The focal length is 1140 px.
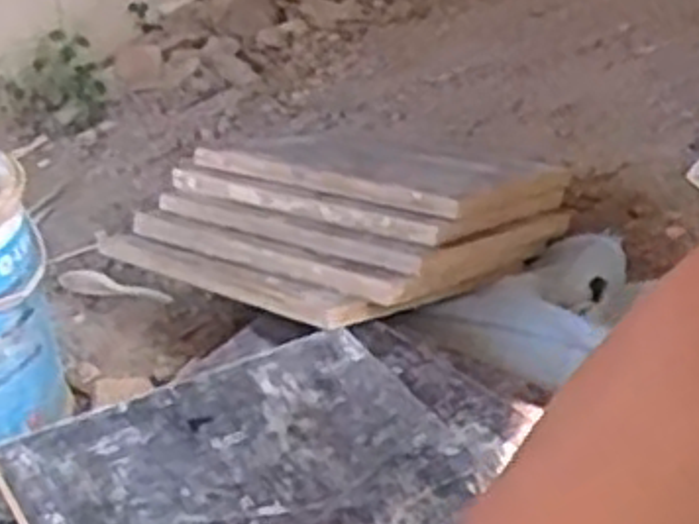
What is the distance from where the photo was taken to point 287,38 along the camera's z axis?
4.950 feet

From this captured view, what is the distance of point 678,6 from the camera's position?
1597mm

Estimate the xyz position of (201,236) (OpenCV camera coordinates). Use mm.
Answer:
(-113, -20, 875)

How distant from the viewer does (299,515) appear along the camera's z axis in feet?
2.086

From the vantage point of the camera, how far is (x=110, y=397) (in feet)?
2.672

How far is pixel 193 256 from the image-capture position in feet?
2.831

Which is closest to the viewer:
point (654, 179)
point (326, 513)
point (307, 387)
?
point (326, 513)

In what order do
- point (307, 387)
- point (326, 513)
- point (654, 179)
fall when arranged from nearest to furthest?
point (326, 513), point (307, 387), point (654, 179)

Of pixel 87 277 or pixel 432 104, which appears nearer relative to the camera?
pixel 87 277

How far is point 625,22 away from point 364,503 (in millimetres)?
1061

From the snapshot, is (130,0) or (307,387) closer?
(307,387)

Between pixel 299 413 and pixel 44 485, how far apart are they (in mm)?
157

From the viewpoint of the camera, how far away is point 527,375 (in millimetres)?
798

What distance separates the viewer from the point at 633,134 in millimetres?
1203

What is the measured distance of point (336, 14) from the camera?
1.609 m

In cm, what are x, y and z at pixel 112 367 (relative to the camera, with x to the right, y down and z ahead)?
(-18.1, 8.1, 87.7)

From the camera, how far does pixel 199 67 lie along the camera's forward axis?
1.428 meters

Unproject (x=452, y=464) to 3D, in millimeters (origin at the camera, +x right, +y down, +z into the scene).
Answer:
(61, 120, 677)

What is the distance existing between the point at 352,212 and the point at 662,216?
1.114ft

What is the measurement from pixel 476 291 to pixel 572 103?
0.471 meters

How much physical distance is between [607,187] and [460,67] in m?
0.386

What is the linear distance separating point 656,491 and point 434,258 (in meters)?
0.508

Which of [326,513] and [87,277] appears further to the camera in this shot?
[87,277]
